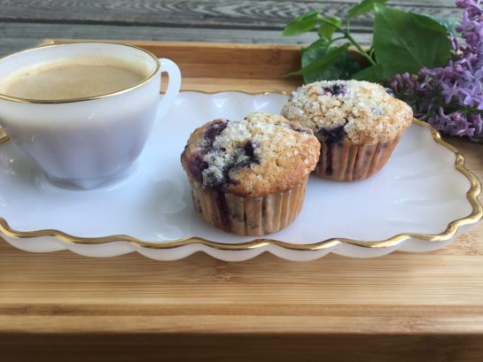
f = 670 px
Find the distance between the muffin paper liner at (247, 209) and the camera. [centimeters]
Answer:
approximately 34.8cm
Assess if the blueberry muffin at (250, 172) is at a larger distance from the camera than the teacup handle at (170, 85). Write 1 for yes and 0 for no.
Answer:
0
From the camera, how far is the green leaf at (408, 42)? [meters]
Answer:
approximately 0.480m
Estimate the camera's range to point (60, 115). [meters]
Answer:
approximately 0.347m
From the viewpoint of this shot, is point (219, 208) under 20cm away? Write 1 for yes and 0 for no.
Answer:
0
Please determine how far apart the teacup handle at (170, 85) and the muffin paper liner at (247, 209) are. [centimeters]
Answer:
approximately 11.3cm
